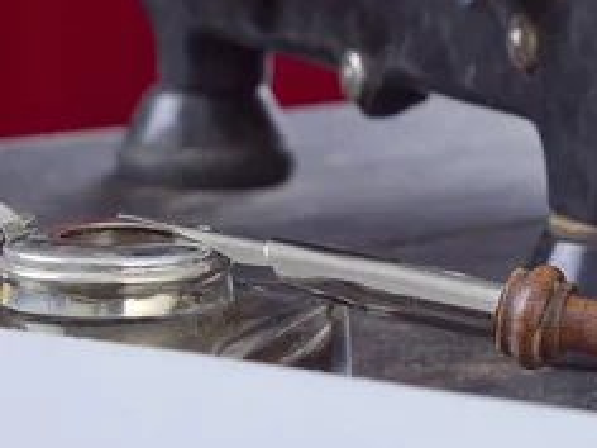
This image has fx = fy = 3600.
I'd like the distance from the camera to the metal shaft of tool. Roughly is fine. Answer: About 16 in
